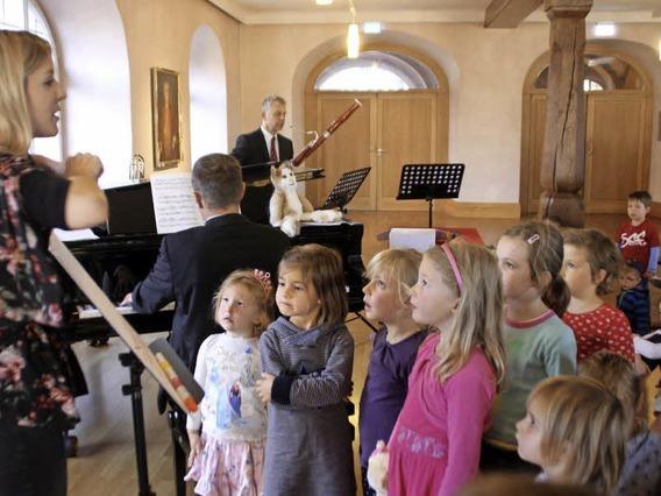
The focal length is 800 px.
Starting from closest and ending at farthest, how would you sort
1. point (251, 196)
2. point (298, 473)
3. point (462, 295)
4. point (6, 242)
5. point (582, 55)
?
1. point (6, 242)
2. point (462, 295)
3. point (298, 473)
4. point (251, 196)
5. point (582, 55)

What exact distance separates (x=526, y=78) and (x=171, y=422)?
40.0 ft

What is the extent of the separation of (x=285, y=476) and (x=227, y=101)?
10.4m

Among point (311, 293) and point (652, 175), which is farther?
point (652, 175)

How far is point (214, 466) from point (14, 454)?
1212mm

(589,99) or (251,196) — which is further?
(589,99)

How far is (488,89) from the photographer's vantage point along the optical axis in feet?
44.7

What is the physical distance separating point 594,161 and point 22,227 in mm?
14425

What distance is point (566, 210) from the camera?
8.03 m

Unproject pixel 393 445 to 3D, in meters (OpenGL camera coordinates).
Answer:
(0.16, -0.51, -2.09)

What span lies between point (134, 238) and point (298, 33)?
10186 mm

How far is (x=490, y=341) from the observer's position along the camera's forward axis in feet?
6.50

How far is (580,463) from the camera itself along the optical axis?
1.66m

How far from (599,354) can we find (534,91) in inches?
509

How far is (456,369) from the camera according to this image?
195 cm

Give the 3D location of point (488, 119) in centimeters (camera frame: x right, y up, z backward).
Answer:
(268, 219, -1372)

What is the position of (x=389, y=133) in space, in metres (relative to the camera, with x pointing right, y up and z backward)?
(1.07, 2.10, -14.74)

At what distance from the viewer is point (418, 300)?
2.09 m

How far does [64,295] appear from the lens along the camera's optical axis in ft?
5.57

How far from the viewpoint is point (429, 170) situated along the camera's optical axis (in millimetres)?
8629

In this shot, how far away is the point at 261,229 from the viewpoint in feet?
10.1

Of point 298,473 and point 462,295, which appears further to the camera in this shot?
point 298,473

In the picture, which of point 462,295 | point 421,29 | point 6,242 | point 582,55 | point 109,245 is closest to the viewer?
point 6,242
